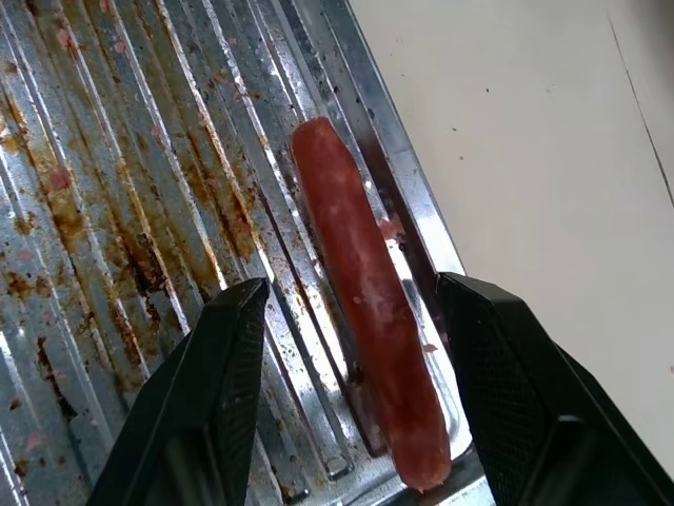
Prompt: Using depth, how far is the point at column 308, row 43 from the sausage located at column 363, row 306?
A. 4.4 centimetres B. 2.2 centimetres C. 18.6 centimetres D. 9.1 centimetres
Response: D. 9.1 centimetres

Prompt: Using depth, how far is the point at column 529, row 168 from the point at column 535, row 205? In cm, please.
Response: 1.4 centimetres

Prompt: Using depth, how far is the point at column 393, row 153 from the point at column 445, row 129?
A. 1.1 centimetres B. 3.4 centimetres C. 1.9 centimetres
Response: B. 3.4 centimetres

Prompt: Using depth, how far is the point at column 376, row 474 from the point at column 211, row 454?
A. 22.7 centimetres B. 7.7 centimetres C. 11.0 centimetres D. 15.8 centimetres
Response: B. 7.7 centimetres

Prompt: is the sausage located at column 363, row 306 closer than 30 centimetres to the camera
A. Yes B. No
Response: A. Yes

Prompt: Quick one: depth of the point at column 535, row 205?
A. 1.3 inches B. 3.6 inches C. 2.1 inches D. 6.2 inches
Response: D. 6.2 inches

